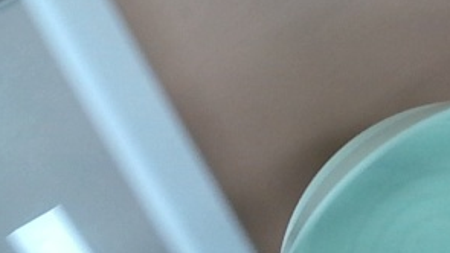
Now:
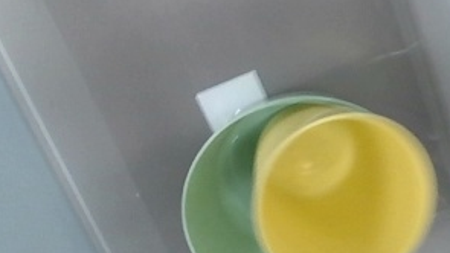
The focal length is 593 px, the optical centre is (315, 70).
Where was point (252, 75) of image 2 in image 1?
[54, 210]
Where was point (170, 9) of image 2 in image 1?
out of view
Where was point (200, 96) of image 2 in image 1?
[13, 233]
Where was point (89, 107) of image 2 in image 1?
out of view
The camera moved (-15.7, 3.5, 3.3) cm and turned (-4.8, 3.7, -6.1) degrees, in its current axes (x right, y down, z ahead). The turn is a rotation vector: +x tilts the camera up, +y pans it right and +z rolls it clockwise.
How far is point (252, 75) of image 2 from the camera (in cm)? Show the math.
Same point in image 1: (54, 210)
Lens distortion: small
Without the rotation = (54, 210) rotated by (4.8, -3.7, 6.1) degrees = (0, 131)
Parallax in x = 0 - 252 = -252 px
Pixels from centre = 0 - 315 = -315 px
Depth = (focal length · move right - pixels from centre · move ahead) / parallax = (593 · (-15.7) - (-315) · 3.3) / (-252) = (-9310.1 - (-1039.5)) / (-252) = -8270.6 / (-252) = 32.8 cm
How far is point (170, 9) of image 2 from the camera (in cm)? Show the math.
Same point in image 1: out of view, so can't triangulate
Depth by eye ≈ 31.3 cm
